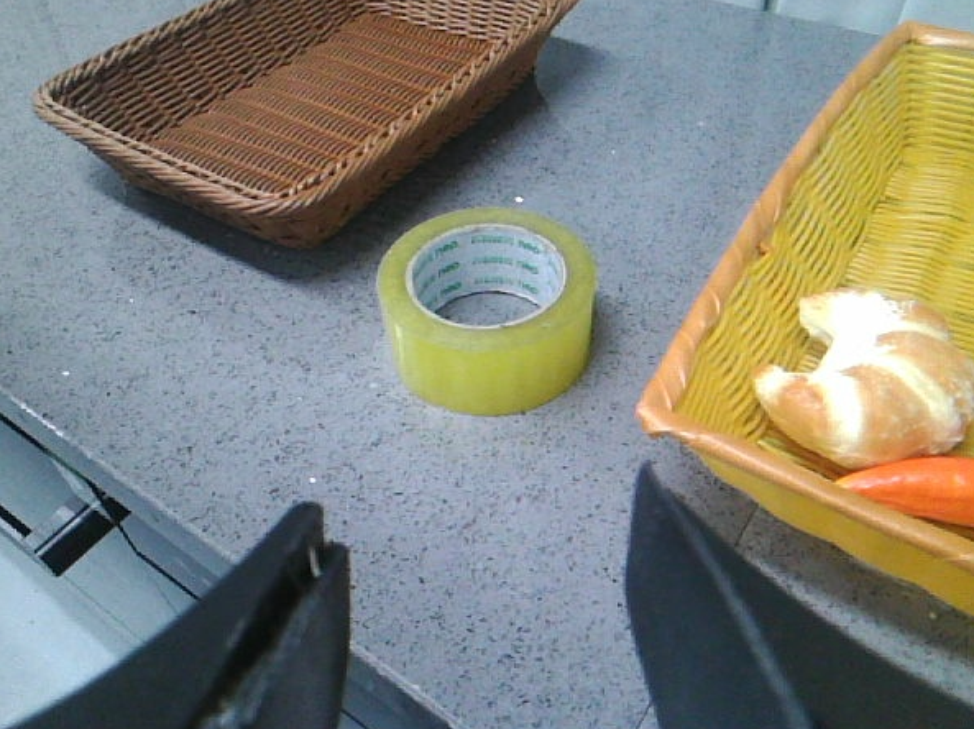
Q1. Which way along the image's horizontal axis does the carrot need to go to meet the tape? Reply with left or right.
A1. left

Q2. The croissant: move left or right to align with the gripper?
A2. left

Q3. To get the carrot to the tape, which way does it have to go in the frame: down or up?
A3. up

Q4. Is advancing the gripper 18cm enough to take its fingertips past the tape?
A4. nope

